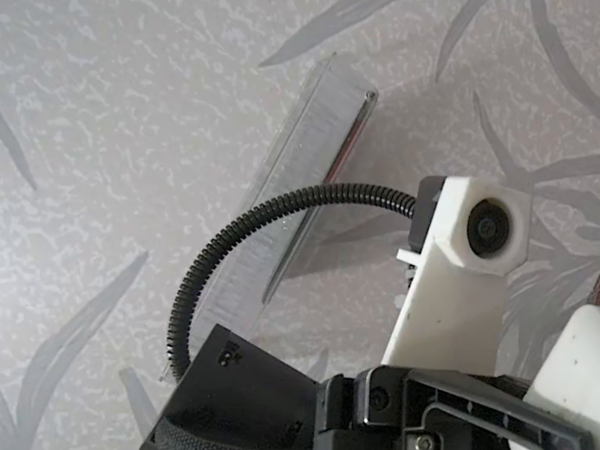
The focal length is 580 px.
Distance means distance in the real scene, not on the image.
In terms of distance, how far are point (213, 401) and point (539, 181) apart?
1.912 feet

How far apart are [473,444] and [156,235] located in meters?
0.615

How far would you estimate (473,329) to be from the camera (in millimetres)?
223

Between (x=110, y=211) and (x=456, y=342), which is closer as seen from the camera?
(x=456, y=342)

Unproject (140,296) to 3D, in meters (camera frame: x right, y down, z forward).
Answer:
(-0.171, 0.083, 0.764)

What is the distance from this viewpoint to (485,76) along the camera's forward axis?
0.721 meters

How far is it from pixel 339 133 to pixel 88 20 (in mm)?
297

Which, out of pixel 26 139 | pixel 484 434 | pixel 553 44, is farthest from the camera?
pixel 26 139

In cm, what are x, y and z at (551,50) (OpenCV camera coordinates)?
(31.0, -20.6, 71.4)

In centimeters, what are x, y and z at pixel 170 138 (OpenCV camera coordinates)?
(-12.9, -8.3, 75.2)

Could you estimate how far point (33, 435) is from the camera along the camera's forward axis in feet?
2.560

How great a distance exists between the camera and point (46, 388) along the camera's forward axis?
0.777m

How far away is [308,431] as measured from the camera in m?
0.264

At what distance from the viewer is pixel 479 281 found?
0.726ft

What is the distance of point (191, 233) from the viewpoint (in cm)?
75.7

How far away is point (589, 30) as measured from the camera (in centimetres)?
70.8

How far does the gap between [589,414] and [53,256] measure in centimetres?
71.3

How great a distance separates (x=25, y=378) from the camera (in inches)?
30.61

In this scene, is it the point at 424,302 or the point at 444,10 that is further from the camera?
the point at 444,10

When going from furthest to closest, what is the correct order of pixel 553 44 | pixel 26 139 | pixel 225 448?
pixel 26 139 > pixel 553 44 > pixel 225 448

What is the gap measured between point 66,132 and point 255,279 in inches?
9.74

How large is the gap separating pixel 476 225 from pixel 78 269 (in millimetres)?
627

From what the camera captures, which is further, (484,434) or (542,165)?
(542,165)
